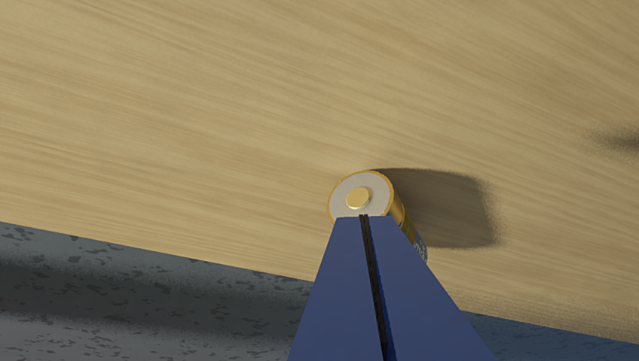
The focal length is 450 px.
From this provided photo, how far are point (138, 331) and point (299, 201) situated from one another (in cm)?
18.1

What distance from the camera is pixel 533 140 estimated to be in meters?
0.159

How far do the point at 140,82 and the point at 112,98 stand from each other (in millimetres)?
12

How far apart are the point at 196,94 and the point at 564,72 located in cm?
11.2

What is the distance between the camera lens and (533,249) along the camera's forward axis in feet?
0.730

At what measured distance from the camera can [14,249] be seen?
20.7 centimetres

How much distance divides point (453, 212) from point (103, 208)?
0.147 meters

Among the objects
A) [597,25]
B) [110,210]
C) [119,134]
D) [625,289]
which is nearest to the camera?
[597,25]

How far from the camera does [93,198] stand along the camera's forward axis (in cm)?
17.8

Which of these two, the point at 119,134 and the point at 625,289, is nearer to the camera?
the point at 119,134

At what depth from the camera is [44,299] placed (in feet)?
0.824

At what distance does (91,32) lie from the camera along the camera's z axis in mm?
119

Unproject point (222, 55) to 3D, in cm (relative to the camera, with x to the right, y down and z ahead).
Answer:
(-2.7, -3.6, 12.6)

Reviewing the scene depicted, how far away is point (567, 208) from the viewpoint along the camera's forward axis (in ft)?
0.638

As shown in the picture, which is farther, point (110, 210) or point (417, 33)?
point (110, 210)

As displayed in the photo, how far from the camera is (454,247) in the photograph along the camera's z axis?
21.9 cm

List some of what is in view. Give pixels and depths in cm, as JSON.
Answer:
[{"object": "battery", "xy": [372, 201], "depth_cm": 15.8}]

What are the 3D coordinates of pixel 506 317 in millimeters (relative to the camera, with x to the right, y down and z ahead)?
(124, 90, 295)
